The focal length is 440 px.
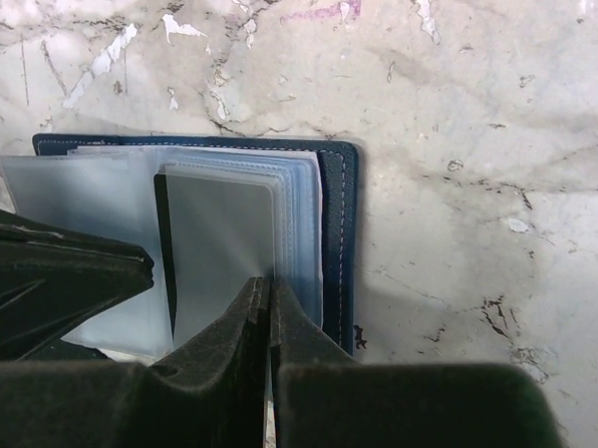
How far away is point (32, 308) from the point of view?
15.4cm

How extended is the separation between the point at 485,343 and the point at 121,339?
16.4 centimetres

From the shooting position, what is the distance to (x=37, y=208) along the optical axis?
186 millimetres

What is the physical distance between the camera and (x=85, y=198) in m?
0.180

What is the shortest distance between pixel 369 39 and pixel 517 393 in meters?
0.115

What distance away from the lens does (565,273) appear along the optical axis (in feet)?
0.387

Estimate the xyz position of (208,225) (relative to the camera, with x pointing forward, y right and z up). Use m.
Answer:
(0.163, -0.034, 0.000)

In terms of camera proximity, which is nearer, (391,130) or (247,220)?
(391,130)

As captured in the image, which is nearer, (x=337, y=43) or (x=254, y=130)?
(x=337, y=43)

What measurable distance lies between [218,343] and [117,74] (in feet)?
0.446

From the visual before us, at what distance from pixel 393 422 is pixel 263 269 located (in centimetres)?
12.8

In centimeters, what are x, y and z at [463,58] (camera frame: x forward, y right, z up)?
(11.6, 4.3, 4.4)

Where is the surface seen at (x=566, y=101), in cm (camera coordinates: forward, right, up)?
(10.8, 6.5, 3.0)

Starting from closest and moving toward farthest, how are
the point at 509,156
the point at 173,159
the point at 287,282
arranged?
the point at 509,156
the point at 287,282
the point at 173,159

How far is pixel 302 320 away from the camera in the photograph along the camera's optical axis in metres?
0.103

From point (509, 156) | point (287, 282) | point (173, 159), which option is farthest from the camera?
point (173, 159)

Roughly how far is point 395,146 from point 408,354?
6.9cm

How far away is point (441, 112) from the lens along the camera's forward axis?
122mm

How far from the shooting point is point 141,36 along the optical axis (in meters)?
0.165

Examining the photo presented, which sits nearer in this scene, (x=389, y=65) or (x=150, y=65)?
(x=389, y=65)

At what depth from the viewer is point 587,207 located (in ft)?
0.366

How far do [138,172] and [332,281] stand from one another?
3.39 inches

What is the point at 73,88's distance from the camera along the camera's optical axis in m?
0.191
